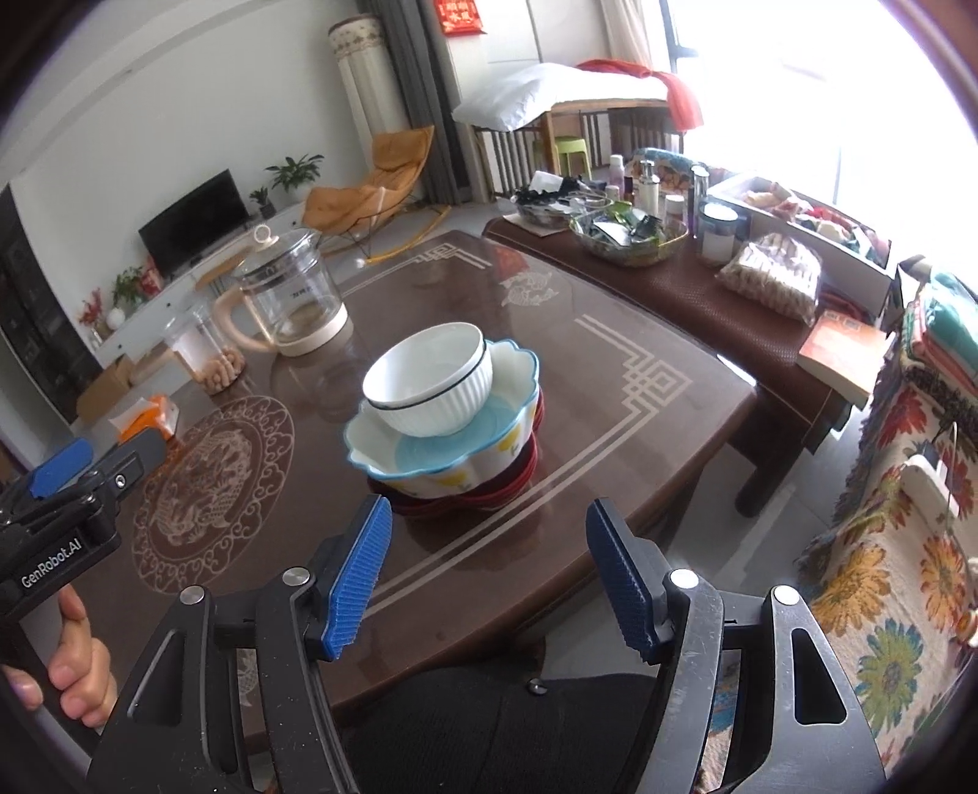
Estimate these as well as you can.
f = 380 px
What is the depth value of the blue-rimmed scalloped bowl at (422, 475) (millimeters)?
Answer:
About 248 millimeters
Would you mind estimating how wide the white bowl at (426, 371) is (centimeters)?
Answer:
About 10.2 centimeters
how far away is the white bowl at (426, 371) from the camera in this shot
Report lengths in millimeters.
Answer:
About 331 millimeters
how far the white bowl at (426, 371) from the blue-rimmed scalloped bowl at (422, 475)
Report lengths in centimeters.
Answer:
About 11.4 centimeters
